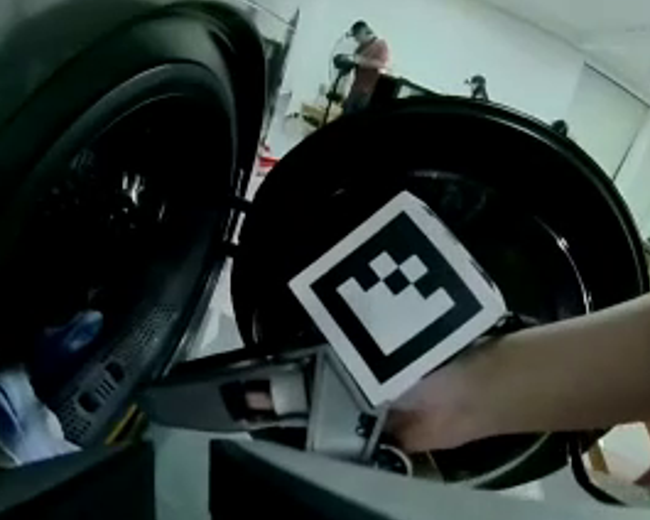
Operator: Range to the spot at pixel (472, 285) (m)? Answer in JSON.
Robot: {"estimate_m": 0.15}
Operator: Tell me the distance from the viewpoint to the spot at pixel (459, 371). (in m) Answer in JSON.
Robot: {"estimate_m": 0.18}
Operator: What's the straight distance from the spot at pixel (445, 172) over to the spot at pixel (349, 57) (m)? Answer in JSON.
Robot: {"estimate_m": 3.76}
